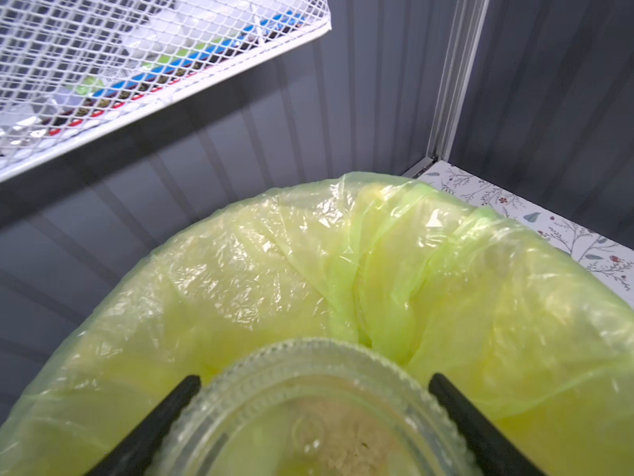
Prompt: Which lies at the greater depth: the surface at (197, 413) or the surface at (386, 283)?
Response: The surface at (386, 283) is further away.

Prompt: How far do you reckon the surface at (386, 283) is from the surface at (575, 150)?
Response: Just about 0.500 metres.

Prompt: I'd like to know the distance between the surface at (432, 48) and the surface at (197, 413).
Response: ~0.576 metres

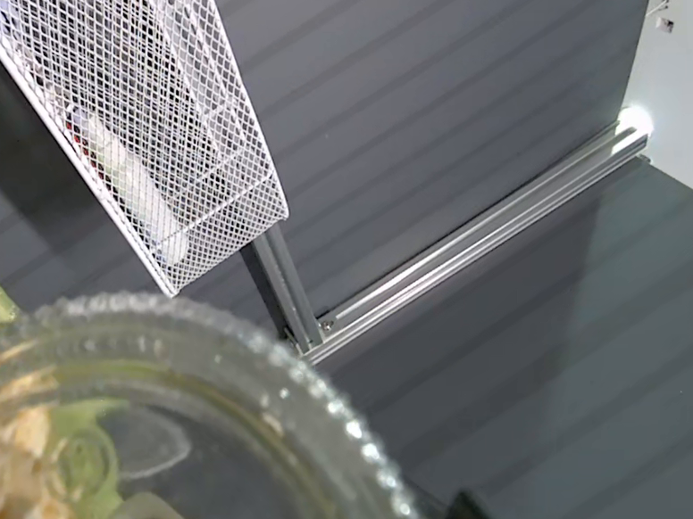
Prompt: Which lies at the greater depth: the surface at (121, 185) or the surface at (335, 44)?
Response: The surface at (335, 44) is further away.

Prompt: How far do you reckon the surface at (250, 214) is from the surface at (121, 185)?
Response: Just about 0.093 metres.

Prompt: I'd like to know the distance between the surface at (610, 358) and the surface at (335, 44).
Response: ~0.473 metres

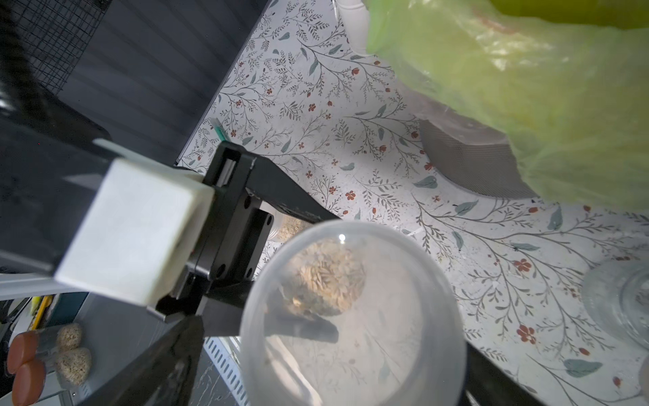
Prompt: Which lies at the greater depth: the surface at (585, 340) or the surface at (523, 151)?
Response: The surface at (585, 340) is further away.

Prompt: How far do you reckon the surface at (523, 151) is from the surface at (585, 340)?
Response: Just about 0.287 metres.

Prompt: I'd like to know the distance between the surface at (458, 17) and the surface at (181, 49).
Response: ~0.647 metres

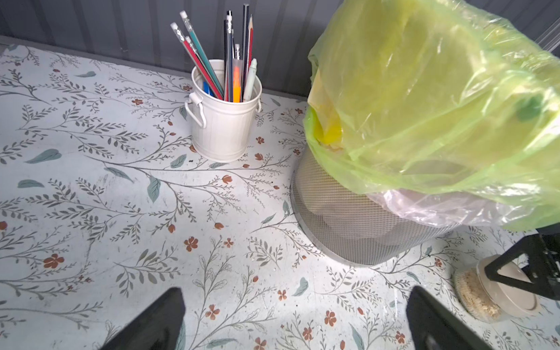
Prompt: Which lies at the greater depth: the surface at (105, 194) or the yellow-green bag at (416, 115)?
Response: The surface at (105, 194) is further away.

Prompt: How far do you reckon the yellow-green bag at (416, 115) is from the surface at (309, 247)?
Response: Just about 0.247 metres.

Prompt: I'd like to know the distance between the surface at (123, 200) and the surface at (346, 95).
Response: ~0.291 metres

